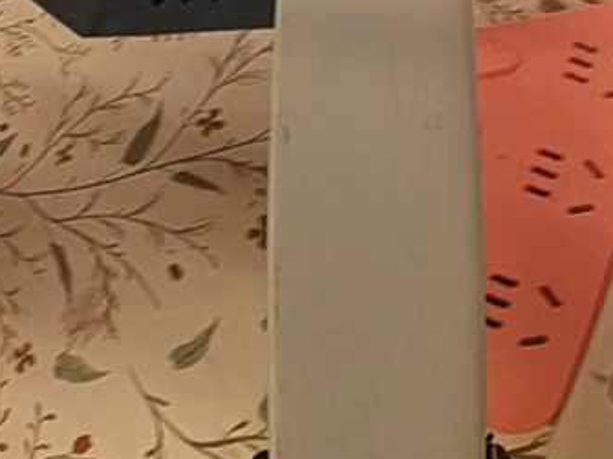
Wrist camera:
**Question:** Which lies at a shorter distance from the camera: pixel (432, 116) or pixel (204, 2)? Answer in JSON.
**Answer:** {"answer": "pixel (432, 116)"}

